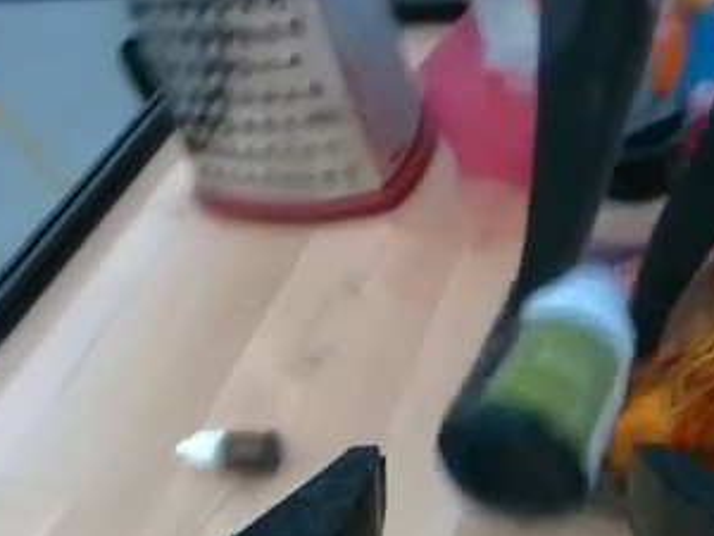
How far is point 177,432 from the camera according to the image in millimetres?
382

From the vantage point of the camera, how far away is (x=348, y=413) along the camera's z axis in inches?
14.19

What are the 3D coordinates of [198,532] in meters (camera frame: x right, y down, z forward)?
(-0.069, 0.116, 0.336)

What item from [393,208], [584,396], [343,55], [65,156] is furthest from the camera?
[65,156]

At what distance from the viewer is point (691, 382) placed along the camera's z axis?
9.20 inches

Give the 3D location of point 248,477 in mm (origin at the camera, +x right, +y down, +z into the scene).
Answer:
(-49, 95, 349)

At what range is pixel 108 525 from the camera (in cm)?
35.3

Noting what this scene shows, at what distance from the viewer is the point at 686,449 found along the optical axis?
0.799 feet

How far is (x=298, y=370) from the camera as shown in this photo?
388 mm

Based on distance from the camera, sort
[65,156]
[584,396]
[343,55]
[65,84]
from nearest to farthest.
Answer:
[584,396] → [343,55] → [65,156] → [65,84]

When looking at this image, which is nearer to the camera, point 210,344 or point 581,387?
point 581,387

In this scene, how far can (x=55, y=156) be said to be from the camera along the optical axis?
7.689 feet

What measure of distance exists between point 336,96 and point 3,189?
6.944 feet

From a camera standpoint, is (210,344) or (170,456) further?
(210,344)

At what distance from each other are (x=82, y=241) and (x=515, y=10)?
0.31 m

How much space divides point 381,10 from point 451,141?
7.9 centimetres

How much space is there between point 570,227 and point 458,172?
35.6 centimetres

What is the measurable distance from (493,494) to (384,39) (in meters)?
0.38

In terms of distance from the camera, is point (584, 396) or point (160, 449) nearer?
point (584, 396)

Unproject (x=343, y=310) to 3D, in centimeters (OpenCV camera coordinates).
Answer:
(-0.6, 2.3, 41.0)

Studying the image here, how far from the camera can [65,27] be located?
3001mm

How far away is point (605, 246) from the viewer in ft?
0.95

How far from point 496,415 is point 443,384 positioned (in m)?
0.28
